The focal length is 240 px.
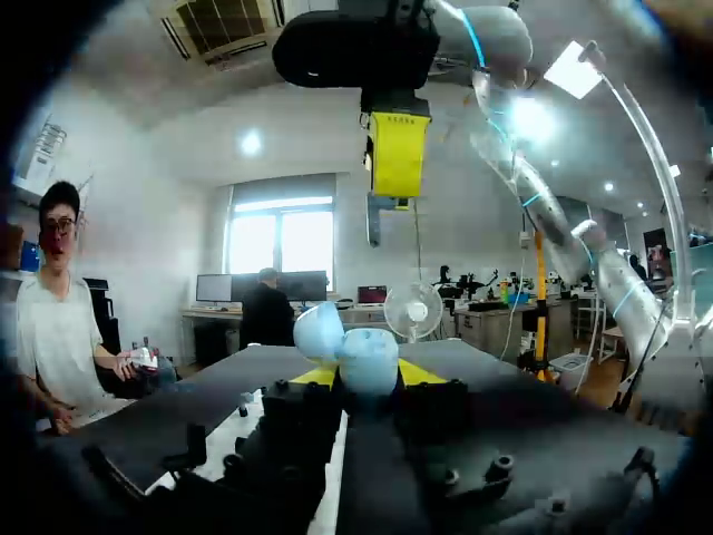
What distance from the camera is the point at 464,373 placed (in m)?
0.403

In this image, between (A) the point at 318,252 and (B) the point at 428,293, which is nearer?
(B) the point at 428,293

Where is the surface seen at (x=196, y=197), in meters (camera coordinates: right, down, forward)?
(-2.292, -1.008, 2.427)

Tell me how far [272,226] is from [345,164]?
128.7cm

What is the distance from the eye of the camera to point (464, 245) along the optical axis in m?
2.843

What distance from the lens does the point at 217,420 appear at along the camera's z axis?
22.1 cm

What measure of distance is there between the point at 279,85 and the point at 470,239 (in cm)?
276.5

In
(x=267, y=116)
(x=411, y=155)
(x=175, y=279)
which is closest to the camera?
(x=411, y=155)

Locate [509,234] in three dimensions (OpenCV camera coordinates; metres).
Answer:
(1.999, -0.535, 2.824)

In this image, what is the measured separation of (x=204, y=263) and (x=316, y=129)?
2.273 metres

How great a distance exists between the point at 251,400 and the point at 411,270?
8.852 ft

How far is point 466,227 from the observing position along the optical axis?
286.0 centimetres

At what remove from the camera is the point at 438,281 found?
2.822 m

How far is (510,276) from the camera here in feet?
7.149

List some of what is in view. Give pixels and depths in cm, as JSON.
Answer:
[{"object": "case", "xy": [354, 354], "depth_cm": 10.3}]

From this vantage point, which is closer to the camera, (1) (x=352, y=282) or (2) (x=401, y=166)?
(2) (x=401, y=166)

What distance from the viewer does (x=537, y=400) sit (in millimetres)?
232

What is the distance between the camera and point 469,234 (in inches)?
112.27
